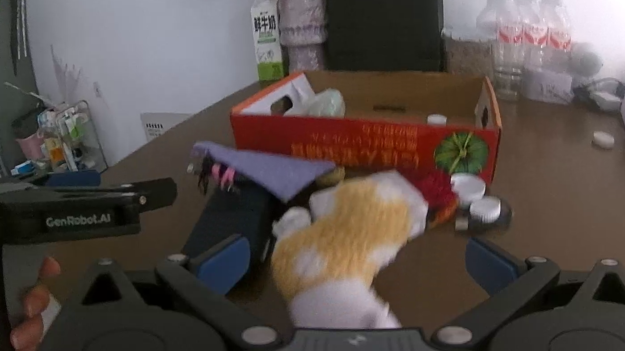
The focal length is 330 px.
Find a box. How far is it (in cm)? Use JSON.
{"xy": [383, 130], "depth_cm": 35.4}
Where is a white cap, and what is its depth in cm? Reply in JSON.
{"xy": [485, 211], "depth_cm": 29.9}
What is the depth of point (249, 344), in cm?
5.3
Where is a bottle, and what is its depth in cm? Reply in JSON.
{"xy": [508, 53], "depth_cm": 65.3}
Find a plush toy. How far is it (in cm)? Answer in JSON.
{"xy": [326, 263], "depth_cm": 19.4}
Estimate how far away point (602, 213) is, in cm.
29.1
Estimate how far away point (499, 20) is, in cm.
67.1
